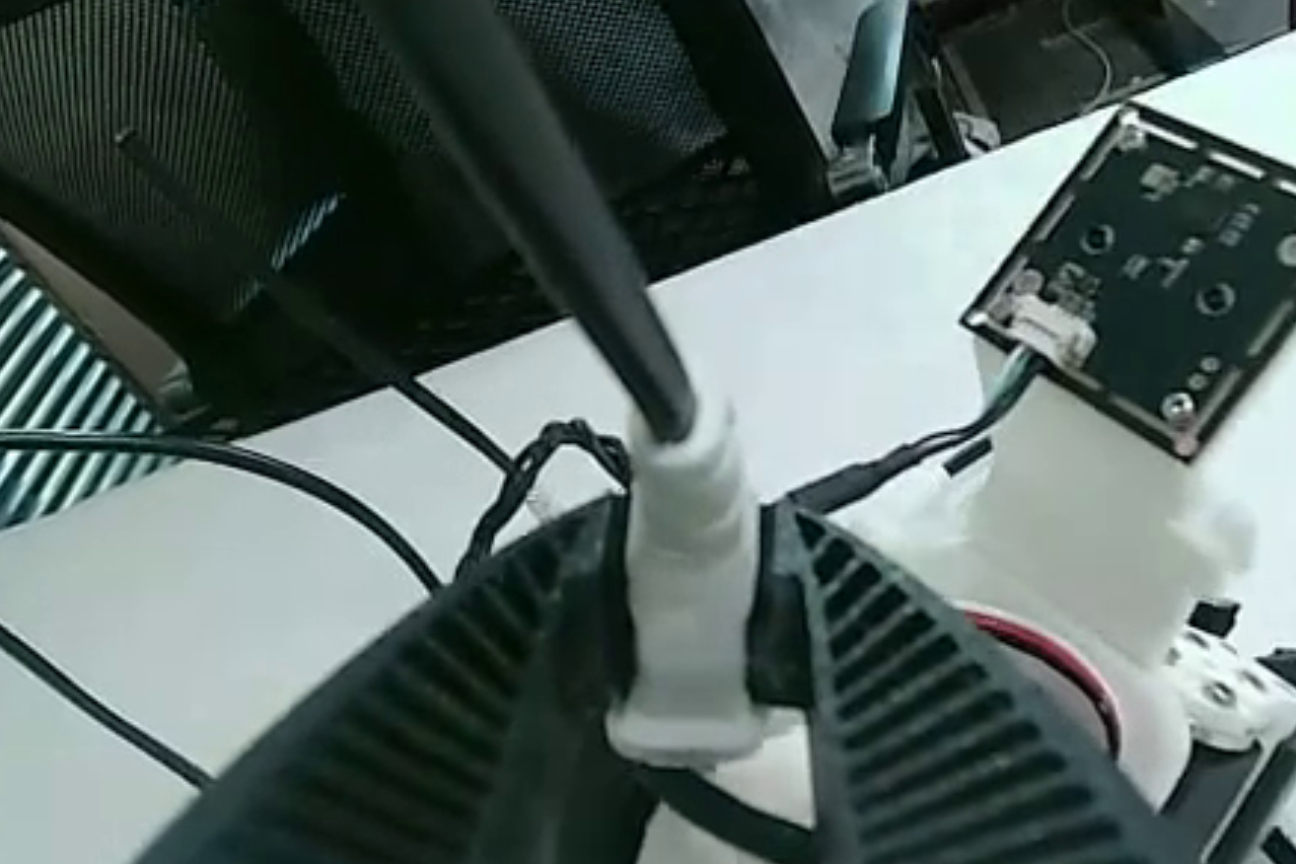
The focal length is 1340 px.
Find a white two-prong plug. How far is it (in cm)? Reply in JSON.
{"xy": [690, 522], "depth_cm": 11.8}
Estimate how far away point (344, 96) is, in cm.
66.2
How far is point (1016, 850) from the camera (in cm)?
8.6
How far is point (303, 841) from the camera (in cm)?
8.6
